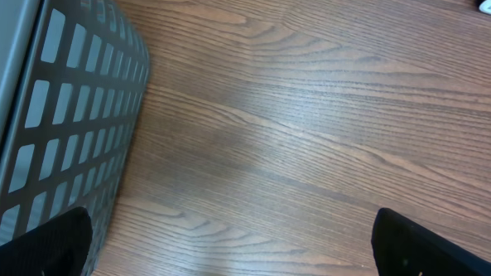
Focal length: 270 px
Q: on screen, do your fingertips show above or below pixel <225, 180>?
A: Below
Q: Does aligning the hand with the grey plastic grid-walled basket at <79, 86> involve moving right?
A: No
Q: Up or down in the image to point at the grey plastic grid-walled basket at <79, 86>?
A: up
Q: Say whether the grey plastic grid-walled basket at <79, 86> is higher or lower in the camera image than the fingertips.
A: Higher
